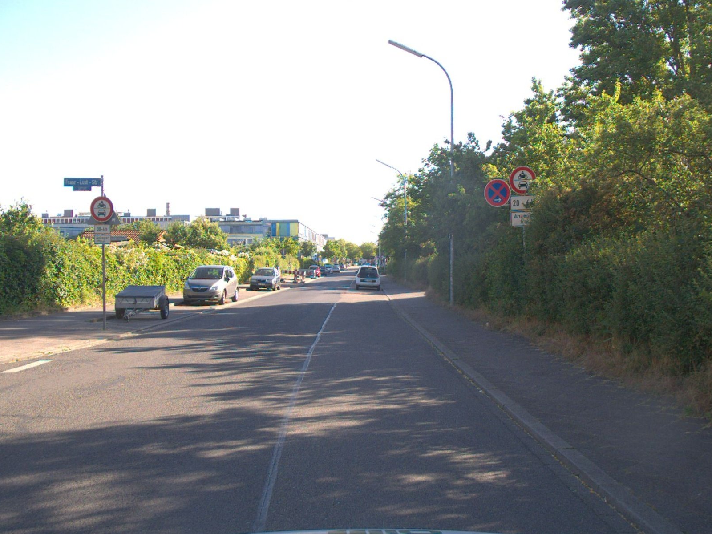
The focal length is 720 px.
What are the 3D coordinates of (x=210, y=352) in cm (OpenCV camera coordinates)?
(-256, 142, 1259)

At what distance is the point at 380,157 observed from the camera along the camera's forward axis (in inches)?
2160

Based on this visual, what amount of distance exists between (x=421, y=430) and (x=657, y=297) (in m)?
3.61

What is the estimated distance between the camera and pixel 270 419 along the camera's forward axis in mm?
7180

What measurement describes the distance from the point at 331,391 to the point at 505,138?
57.6ft

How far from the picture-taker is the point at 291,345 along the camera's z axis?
43.8 feet

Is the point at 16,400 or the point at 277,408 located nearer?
the point at 277,408

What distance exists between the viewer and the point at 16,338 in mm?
14638

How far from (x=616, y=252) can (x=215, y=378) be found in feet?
19.8

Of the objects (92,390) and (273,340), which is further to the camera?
(273,340)

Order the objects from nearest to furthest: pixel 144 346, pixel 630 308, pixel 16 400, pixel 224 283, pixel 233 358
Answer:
pixel 16 400
pixel 630 308
pixel 233 358
pixel 144 346
pixel 224 283

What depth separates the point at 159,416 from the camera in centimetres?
721

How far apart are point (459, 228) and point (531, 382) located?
17.9 m

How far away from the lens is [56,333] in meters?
15.4

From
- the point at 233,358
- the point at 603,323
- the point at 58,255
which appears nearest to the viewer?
the point at 603,323

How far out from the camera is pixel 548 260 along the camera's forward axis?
13436 mm

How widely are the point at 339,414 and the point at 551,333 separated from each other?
21.7ft

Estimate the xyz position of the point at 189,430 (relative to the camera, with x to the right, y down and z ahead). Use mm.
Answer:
(-1540, 1440, 6638)

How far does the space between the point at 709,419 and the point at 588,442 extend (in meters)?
1.49

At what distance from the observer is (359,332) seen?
52.2 ft

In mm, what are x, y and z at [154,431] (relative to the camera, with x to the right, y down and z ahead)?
(-1835, 1429, 6536)

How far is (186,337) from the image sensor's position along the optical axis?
15.2 m

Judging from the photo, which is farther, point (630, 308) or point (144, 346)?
point (144, 346)
